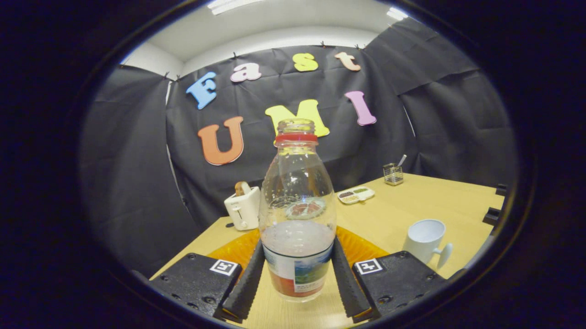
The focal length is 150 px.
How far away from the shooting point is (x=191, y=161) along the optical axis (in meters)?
0.796

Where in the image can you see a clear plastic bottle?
(297, 205)

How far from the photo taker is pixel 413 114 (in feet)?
2.698

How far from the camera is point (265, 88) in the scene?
2.781 ft

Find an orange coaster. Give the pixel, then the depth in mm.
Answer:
(233, 251), 90 mm

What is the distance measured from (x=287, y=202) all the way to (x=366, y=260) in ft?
0.235

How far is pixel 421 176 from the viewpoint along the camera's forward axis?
1.976ft

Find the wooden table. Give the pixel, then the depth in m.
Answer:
(412, 205), 0.381 m

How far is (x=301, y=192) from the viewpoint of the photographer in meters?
0.093

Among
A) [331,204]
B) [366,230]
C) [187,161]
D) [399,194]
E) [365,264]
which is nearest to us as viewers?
[365,264]

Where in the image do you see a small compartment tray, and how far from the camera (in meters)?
(356,195), 0.628 meters

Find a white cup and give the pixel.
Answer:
(423, 237)

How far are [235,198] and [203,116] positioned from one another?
738mm

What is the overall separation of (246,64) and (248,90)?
1.123 feet

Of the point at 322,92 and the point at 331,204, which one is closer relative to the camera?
the point at 331,204

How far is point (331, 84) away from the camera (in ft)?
2.862

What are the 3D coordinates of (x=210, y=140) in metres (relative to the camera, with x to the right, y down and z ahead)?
(-0.552, -0.213, 0.819)

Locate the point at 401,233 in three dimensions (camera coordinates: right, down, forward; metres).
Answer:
(0.262, 0.183, 0.276)

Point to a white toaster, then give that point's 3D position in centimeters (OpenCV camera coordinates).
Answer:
(242, 208), at (-21.3, 16.9, 54.0)

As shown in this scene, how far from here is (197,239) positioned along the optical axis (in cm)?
47.8

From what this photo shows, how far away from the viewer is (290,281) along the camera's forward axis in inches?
3.53

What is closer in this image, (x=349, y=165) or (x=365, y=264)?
(x=365, y=264)

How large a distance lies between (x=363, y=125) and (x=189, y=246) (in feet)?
3.968
